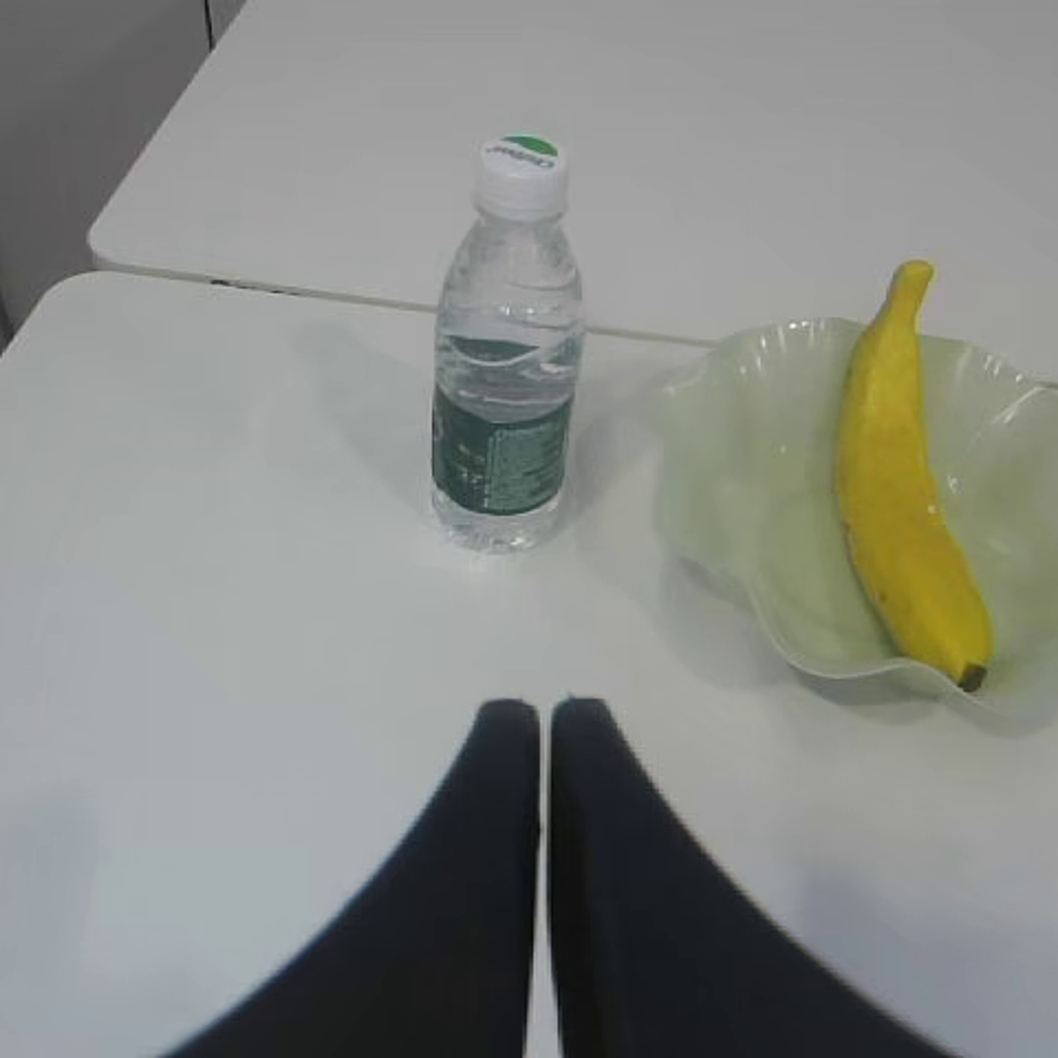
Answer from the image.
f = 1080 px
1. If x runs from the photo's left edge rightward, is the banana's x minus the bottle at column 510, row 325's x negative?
No
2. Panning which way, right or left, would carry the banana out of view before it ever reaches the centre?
Left
